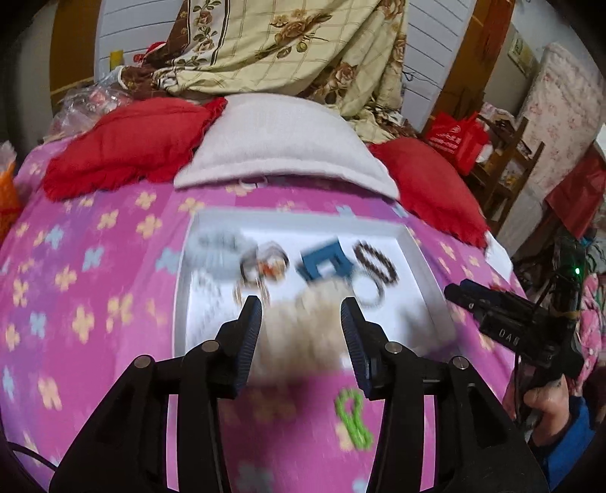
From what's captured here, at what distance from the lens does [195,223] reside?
280 millimetres

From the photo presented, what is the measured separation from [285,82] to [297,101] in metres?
0.271

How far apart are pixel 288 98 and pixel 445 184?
423mm

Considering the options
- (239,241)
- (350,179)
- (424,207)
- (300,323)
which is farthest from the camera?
(424,207)

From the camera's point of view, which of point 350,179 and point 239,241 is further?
point 350,179

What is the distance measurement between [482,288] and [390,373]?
8.98 inches

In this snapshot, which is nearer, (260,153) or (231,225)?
(231,225)

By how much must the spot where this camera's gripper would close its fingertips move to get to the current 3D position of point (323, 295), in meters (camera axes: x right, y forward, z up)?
(0.026, 0.112, -0.016)

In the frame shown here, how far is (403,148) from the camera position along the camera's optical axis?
54.1 centimetres

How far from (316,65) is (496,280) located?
82.7 centimetres

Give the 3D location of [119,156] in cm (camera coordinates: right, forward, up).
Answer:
(-32.5, 30.2, 16.6)

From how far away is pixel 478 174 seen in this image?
920 millimetres

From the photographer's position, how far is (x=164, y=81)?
0.525 meters

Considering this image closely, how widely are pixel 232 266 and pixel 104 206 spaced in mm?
269

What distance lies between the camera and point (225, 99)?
16.76 inches

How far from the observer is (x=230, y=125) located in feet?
1.196

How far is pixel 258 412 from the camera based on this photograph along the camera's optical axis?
180 mm

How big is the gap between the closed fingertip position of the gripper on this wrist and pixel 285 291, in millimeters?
147

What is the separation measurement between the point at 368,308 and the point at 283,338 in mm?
136

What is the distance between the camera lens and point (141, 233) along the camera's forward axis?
0.274m

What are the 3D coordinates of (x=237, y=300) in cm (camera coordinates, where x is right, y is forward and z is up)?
(-6.9, 25.0, -5.9)

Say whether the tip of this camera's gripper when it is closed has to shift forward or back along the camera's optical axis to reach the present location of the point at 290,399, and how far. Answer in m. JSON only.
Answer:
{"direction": "forward", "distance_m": 0.066}

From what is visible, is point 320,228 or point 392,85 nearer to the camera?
point 320,228

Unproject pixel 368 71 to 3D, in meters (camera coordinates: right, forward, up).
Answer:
(0.280, 0.716, 0.718)

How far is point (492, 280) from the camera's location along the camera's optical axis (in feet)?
1.335

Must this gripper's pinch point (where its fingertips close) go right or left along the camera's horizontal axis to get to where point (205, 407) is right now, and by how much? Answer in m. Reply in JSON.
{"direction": "left", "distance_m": 0.026}

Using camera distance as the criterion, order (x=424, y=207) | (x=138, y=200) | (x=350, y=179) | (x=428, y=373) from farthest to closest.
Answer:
(x=424, y=207), (x=350, y=179), (x=138, y=200), (x=428, y=373)
